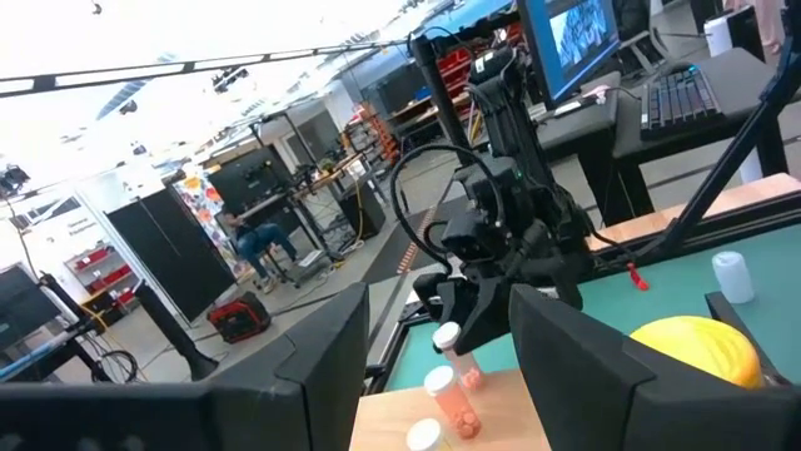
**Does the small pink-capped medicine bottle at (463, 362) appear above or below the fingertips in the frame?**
below

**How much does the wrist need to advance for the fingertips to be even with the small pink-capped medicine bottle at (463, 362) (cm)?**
22.1 centimeters

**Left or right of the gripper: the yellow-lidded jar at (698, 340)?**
right

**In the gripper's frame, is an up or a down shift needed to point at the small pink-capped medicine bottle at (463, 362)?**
down

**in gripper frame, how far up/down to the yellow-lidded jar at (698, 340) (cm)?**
down by 4.3 centimeters

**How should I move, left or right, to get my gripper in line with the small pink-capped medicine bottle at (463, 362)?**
right

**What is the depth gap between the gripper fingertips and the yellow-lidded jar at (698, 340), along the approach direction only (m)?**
0.043 meters

